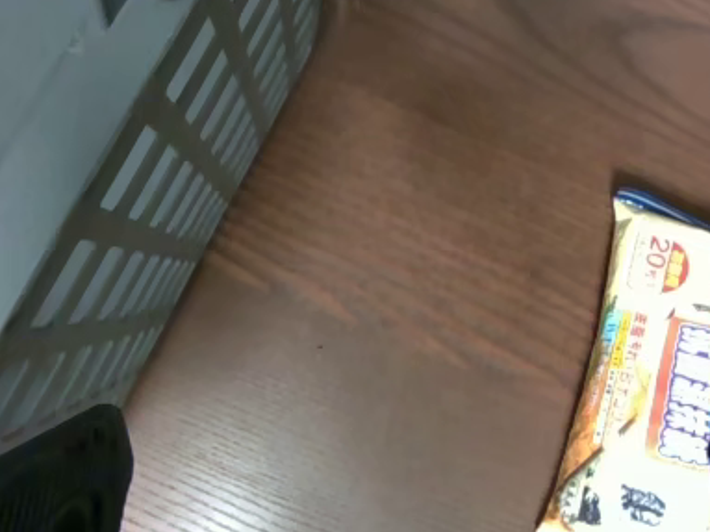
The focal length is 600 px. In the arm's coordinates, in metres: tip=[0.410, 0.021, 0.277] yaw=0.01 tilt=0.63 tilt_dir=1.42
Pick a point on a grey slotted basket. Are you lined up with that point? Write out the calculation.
Grey slotted basket: at (71, 349)
Where the gripper would land if it went straight down: (359, 358)
Error right in the image ~ -0.099 m
Error up in the image ~ 0.010 m
Image right, in the arm's axes = (cos(yaw), sin(yaw)) = (cos(0.01), sin(0.01)) = (1.000, 0.010)
Image up, in the arm's axes = (-sin(yaw), cos(yaw)) = (-0.010, 1.000)
Move = error right * image right + error up * image up = -0.099 * (1.000, 0.010) + 0.010 * (-0.010, 1.000) = (-0.099, 0.009) m
Goal = tip + move = (0.410, 0.021) + (-0.099, 0.009) = (0.311, 0.030) m
Length of the move = sqrt((-0.099)**2 + 0.009**2) = 0.099 m
Lined up (within 0.02 m)? 0.099 >= 0.02, so no
